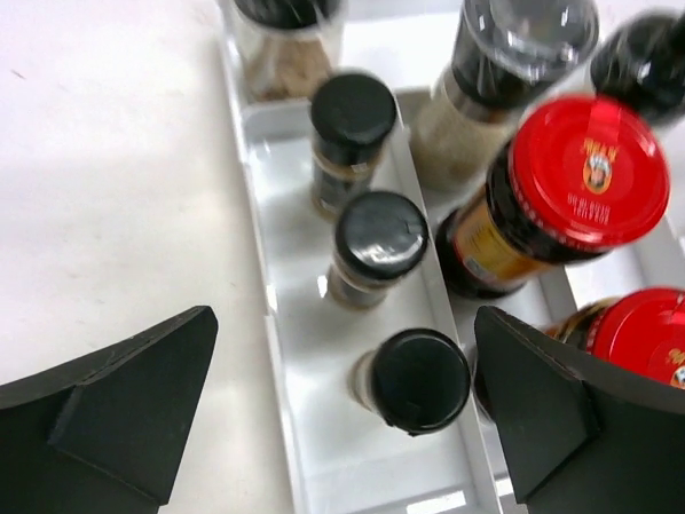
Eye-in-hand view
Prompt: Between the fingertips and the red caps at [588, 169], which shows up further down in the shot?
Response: the fingertips

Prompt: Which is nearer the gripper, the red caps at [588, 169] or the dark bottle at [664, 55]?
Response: the red caps

